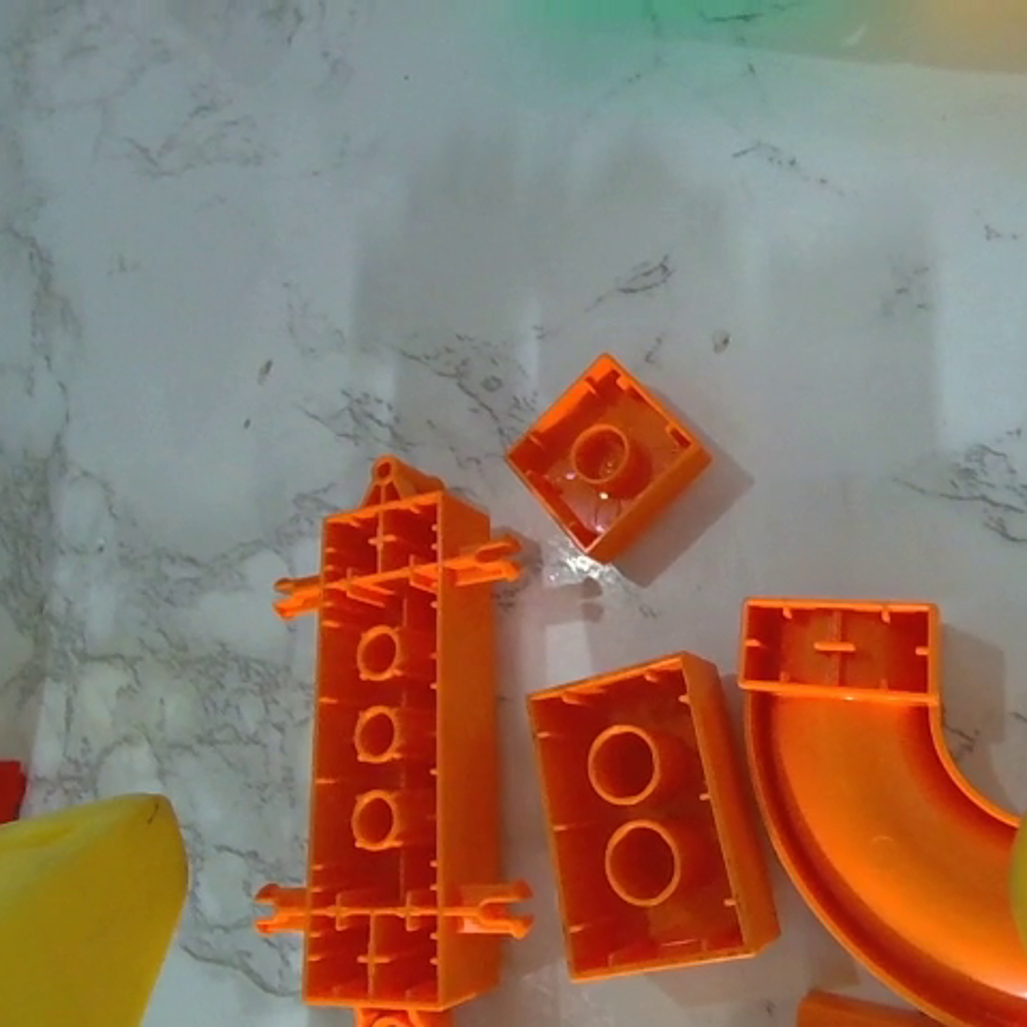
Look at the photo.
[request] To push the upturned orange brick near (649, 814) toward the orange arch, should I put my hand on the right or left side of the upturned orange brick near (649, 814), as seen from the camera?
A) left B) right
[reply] A)
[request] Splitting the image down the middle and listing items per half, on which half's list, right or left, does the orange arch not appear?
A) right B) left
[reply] B)
